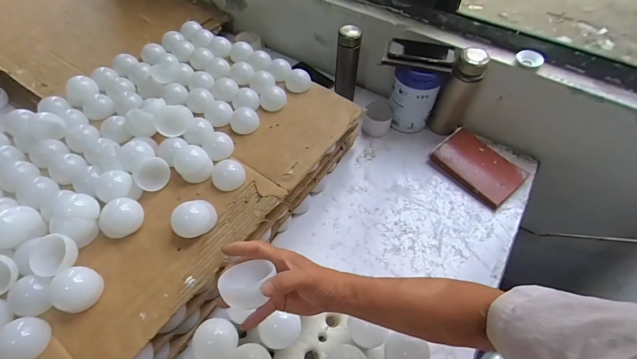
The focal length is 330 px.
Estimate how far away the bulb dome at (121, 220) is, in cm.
59.0
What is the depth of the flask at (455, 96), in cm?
87.1
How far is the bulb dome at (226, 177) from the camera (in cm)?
66.9
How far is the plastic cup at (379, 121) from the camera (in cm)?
94.4
